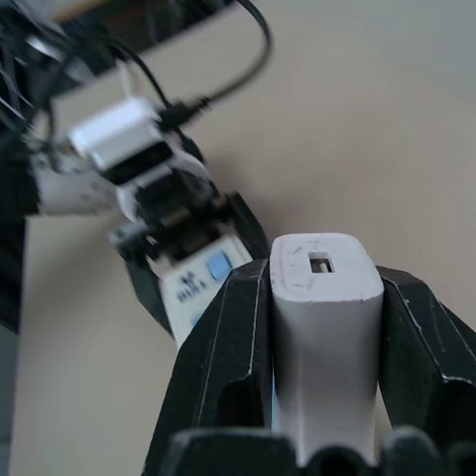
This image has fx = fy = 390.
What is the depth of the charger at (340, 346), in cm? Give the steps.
Real span: about 2.1 cm
Edge pixels: (276, 347), (378, 346)
Apparent span = sqrt((378 - 276)^2 + (347 - 346)^2) = 102 px
Depth = focal length * real span / apparent span = 390 * 2.1 / 102 = 8.0 cm
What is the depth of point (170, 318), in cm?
21.3
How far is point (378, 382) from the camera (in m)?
0.086
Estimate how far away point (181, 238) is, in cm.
24.4
